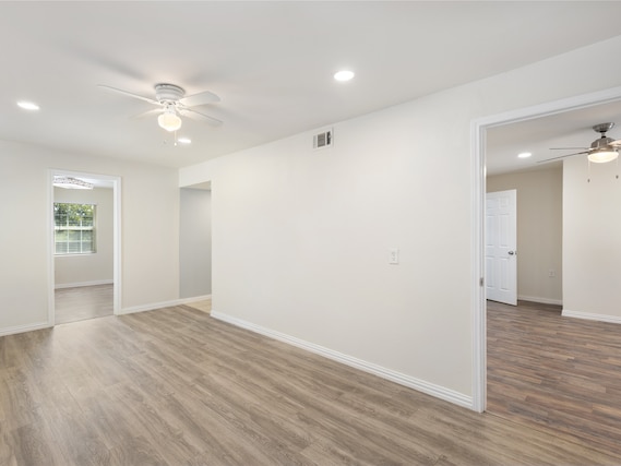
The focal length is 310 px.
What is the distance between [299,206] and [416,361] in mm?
2053

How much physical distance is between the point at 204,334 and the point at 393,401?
2.65 metres

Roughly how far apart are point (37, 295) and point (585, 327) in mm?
7776

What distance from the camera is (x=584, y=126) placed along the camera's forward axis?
12.1 feet

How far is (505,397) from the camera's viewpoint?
2640mm

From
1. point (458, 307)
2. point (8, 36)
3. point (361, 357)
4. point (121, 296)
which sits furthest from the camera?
point (121, 296)

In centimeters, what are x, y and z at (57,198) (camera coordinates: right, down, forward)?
(-613, -85, 721)

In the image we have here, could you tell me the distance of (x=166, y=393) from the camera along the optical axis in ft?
8.55

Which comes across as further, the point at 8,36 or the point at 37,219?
the point at 37,219

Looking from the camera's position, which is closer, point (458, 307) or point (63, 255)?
point (458, 307)

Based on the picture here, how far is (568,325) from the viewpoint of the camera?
4.67m

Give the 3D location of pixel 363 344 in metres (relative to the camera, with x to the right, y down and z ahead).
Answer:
(0.53, 1.11, 3.14)

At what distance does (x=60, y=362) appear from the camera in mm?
3146

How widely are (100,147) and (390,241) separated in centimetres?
420

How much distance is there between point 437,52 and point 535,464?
102 inches

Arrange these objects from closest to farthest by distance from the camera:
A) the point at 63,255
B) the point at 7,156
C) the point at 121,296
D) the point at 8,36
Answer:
the point at 8,36
the point at 7,156
the point at 121,296
the point at 63,255

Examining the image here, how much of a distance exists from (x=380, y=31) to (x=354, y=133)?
1.38 m

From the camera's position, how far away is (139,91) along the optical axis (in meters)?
2.54

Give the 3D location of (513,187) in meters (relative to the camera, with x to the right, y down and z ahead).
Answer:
(4.07, -0.93, 6.46)

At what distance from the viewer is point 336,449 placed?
1.98 meters

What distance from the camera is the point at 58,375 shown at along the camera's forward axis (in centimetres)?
287

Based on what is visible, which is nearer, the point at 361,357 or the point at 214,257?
the point at 361,357

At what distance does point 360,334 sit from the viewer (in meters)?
3.17
